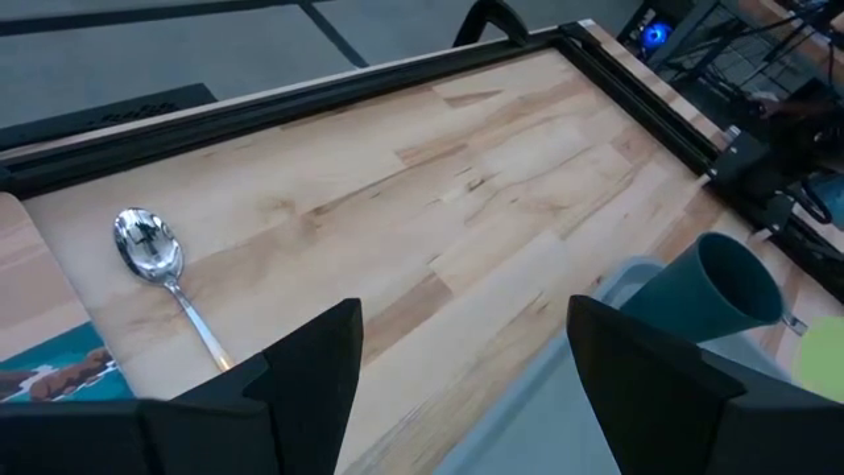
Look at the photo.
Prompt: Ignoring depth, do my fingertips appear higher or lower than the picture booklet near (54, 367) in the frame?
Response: higher

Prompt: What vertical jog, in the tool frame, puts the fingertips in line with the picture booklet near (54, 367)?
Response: 9.2 cm down

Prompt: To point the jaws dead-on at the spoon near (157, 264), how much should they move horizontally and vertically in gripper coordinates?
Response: 18.7 cm left, 5.3 cm down

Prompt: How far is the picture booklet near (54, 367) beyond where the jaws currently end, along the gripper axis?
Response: approx. 10.1 cm

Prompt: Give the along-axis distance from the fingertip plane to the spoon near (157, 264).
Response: approx. 15.9 cm

